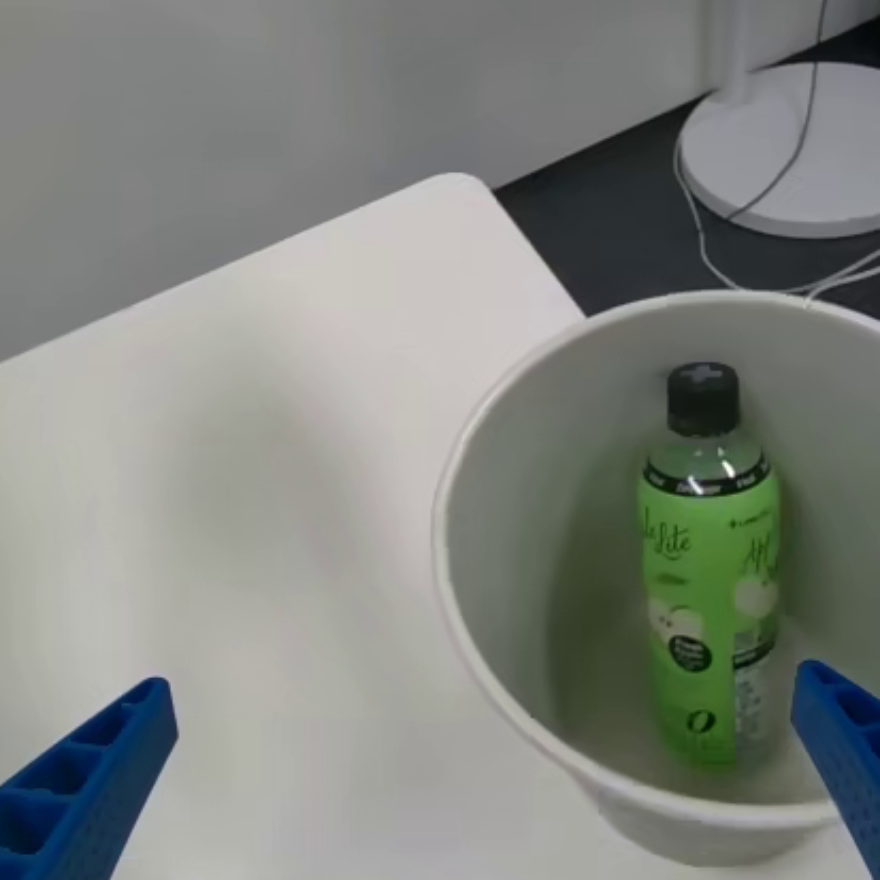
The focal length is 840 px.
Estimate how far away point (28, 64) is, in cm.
133.0
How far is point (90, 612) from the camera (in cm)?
58.5
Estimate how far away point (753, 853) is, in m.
0.387
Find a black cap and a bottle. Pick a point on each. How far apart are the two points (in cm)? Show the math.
Black cap: pixel (699, 395), depth ≈ 35.1 cm
Bottle: pixel (708, 510), depth ≈ 35.4 cm
Difference across the image ≈ 4.9 cm
Depth difference = 35.4 - 35.1 = 0.3 cm
Distance = sqrt(difference across the image^2 + depth difference^2) = sqrt(4.9^2 + 0.3^2) = 4.9 cm
